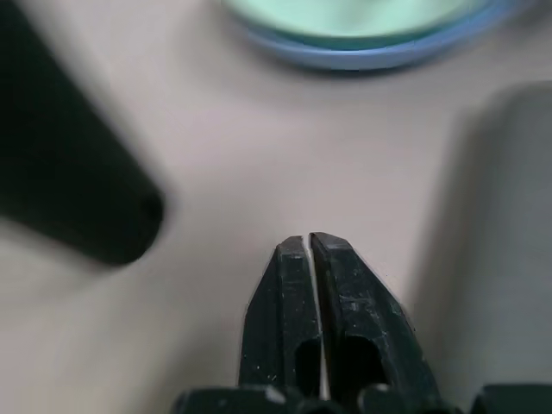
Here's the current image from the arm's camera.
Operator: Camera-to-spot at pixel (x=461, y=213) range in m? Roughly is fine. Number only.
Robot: 0.14
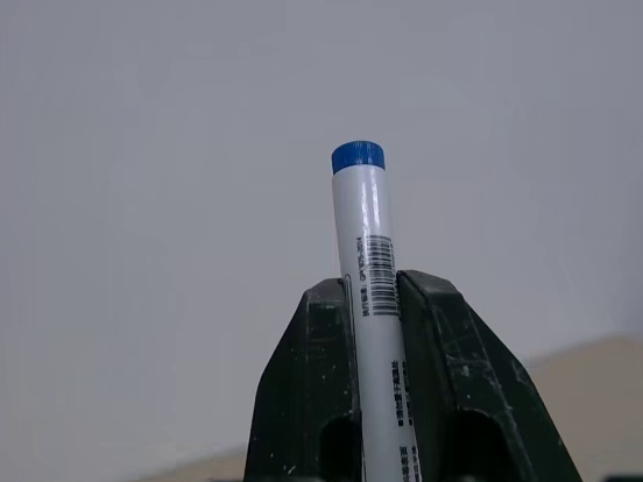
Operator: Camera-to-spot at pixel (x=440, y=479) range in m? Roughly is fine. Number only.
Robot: 0.06
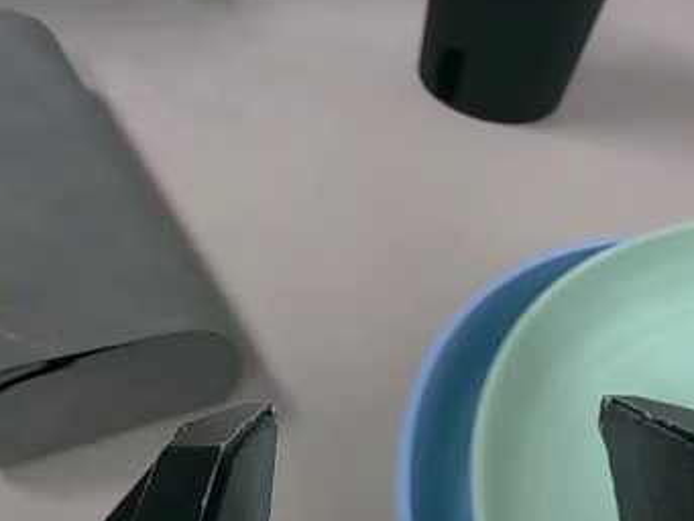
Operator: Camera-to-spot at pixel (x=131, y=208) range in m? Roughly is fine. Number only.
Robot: 0.21
